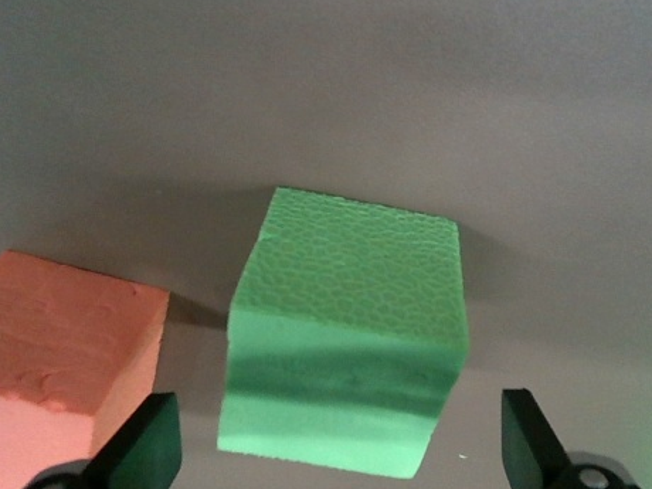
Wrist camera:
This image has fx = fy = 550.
If I wanted my jaws lined up with the orange block at (34, 367), how far would I slide sideways? Round it. Something like 9 cm to the left.
how far up or down should you move the gripper, in its own frame, to line up on the green block at (346, 333)? Round it. Shift 3 cm up to line up.
